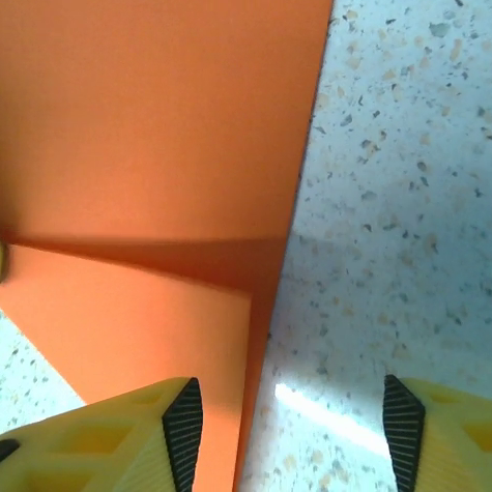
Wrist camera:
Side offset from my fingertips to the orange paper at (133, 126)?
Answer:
Left 0.048 meters.
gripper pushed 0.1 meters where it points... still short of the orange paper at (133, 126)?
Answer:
No.
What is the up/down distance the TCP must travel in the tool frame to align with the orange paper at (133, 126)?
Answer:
Up 0.051 meters.
